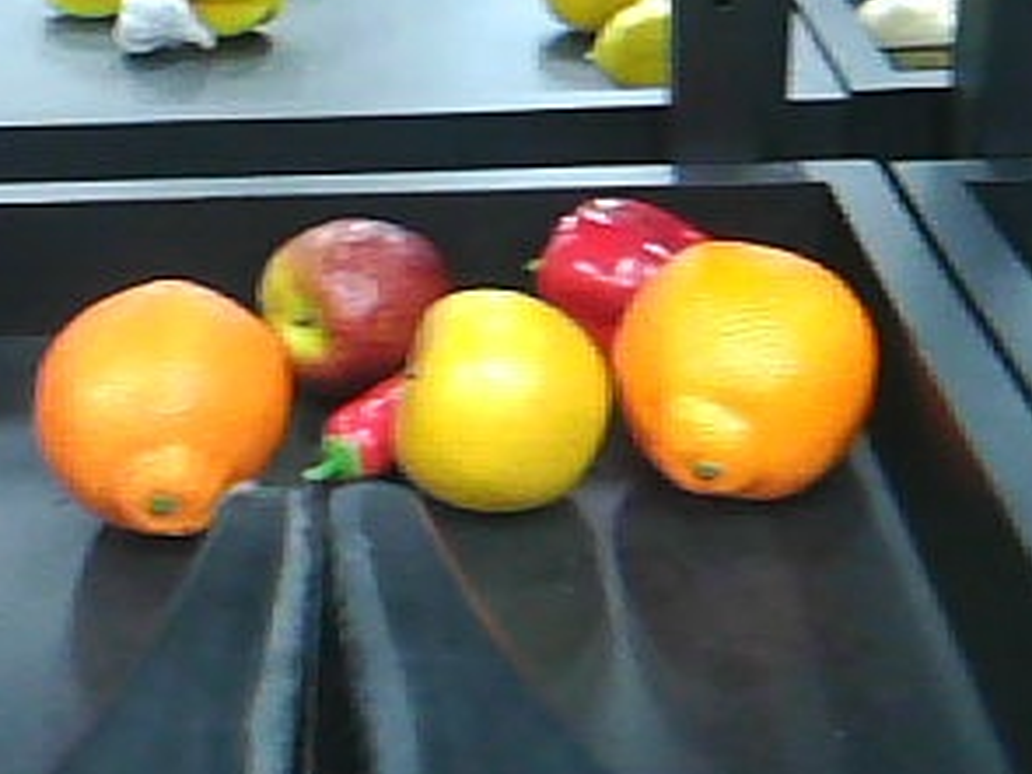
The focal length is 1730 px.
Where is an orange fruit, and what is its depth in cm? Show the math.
Pixel: (162, 387)
Edges: (75, 491), (248, 308)
Span in the image = √((248 − 75)² + (491 − 308)²) = 252 px
Real span ≈ 9.3 cm
Depth = focal length × real span / span in the image = 1730 × 9.3 / 252 = 63.8 cm
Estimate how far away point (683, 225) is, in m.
0.74
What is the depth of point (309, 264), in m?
0.72
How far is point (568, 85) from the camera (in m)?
1.11
